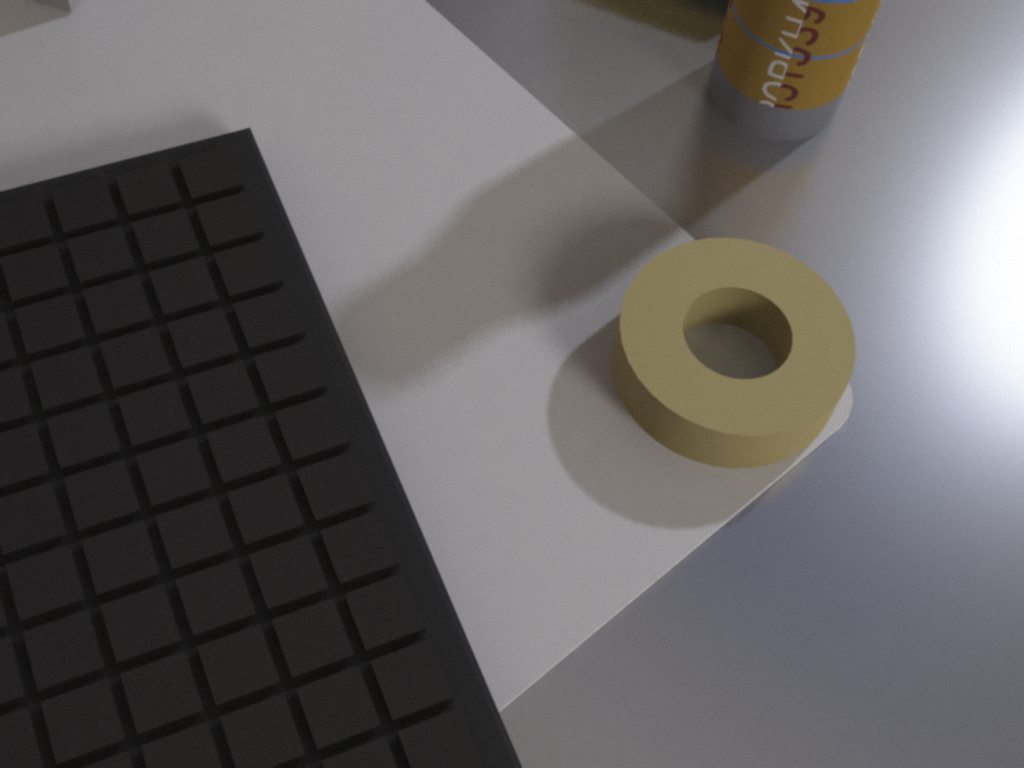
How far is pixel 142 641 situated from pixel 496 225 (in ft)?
0.56

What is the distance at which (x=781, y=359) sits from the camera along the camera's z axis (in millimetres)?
407

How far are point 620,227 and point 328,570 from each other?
15.3 cm

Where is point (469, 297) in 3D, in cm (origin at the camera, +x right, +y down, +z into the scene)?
(-1.3, -2.6, 41.7)

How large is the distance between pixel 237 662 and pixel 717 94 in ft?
0.83

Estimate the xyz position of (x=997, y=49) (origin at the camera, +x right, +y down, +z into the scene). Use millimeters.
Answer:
(176, -121, 495)

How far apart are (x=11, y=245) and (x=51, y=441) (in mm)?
66

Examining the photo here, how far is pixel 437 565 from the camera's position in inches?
14.56

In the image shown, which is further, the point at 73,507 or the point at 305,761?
the point at 73,507

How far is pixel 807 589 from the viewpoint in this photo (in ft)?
1.24

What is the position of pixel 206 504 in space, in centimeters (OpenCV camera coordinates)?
(-7.9, 3.1, 35.6)

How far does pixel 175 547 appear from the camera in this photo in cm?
34.9

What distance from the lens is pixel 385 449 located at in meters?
0.37

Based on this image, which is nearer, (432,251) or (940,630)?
(940,630)

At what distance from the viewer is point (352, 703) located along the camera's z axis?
1.085 ft

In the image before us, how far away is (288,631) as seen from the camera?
1.113 ft

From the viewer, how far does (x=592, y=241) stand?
0.43 m

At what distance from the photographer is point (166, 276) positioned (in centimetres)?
39.2

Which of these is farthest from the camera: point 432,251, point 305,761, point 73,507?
point 432,251

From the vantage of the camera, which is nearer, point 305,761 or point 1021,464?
point 305,761

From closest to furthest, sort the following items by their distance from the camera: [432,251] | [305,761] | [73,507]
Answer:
[305,761], [73,507], [432,251]

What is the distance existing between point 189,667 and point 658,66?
26.5 centimetres
